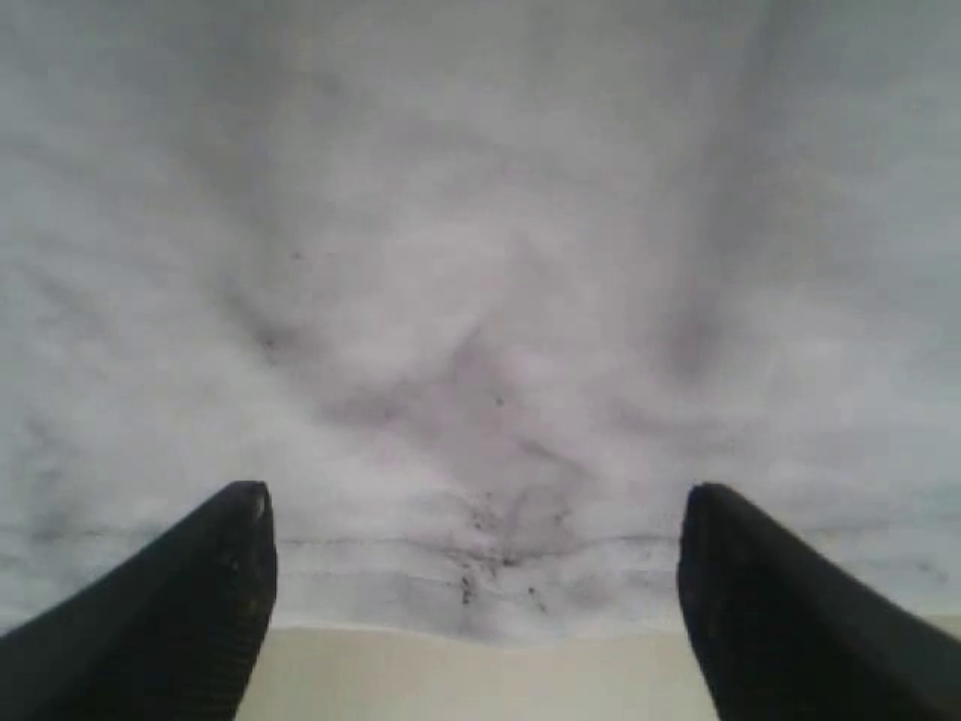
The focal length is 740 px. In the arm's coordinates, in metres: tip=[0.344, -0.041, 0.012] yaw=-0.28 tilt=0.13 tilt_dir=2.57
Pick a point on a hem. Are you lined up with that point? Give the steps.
Hem: pixel (481, 579)
Going straight down, the gripper lands at: (493, 442)
Gap right in the image: about -0.002 m
Gap up in the image: about -0.031 m
Image right, in the arm's axes = (cos(yaw), sin(yaw)) = (cos(-0.28), sin(-0.28)) = (0.961, -0.276)
Image up, in the arm's axes = (-sin(yaw), cos(yaw)) = (0.276, 0.961)
Move = gap right * image right + gap up * image up = -0.002 * (0.961, -0.276) + (-0.031) * (0.276, 0.961) = (-0.010, -0.029) m
New position = tip + move = (0.344, -0.041) + (-0.010, -0.029) = (0.334, -0.070) m
Distance to move = sqrt((-0.010)^2 + (-0.029)^2) = 0.031 m
Lined up (within 0.02 m)? 0.031 >= 0.02, so no
